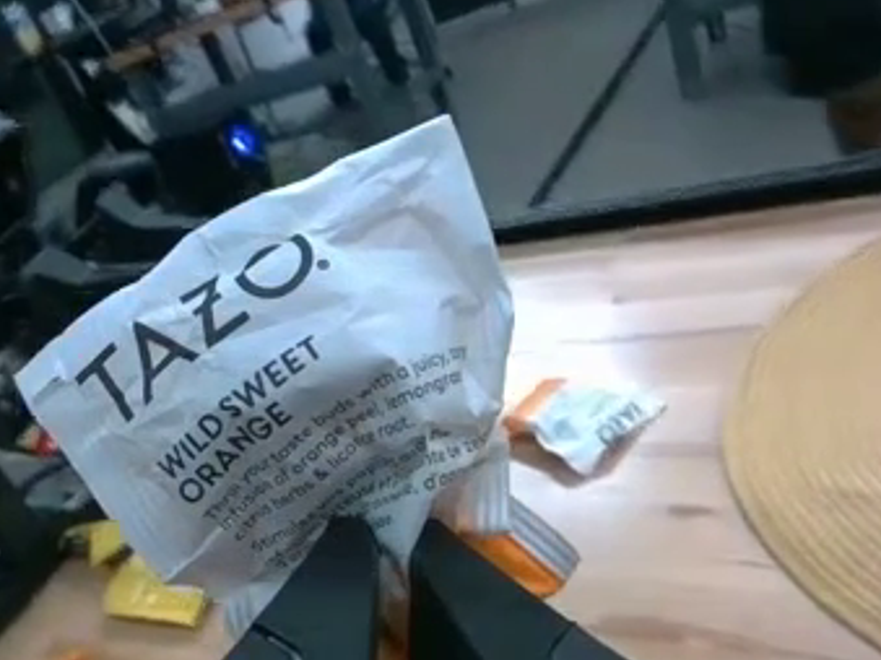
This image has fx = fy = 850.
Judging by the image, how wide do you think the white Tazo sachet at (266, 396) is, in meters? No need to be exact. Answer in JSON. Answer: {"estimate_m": 0.04}
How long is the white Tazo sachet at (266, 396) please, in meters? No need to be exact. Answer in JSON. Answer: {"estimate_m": 0.06}
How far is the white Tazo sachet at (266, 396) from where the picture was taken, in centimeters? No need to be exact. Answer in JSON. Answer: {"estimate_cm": 10}
